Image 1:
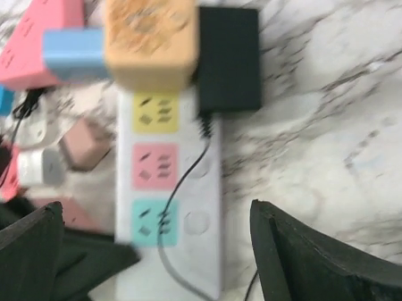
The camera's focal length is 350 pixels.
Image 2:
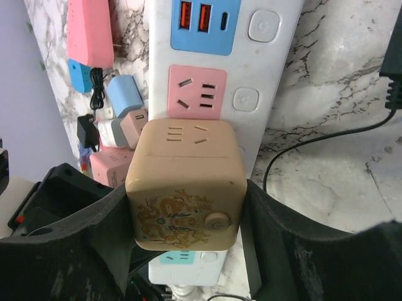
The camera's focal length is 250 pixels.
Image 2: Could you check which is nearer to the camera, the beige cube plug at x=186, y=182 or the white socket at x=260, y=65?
The beige cube plug

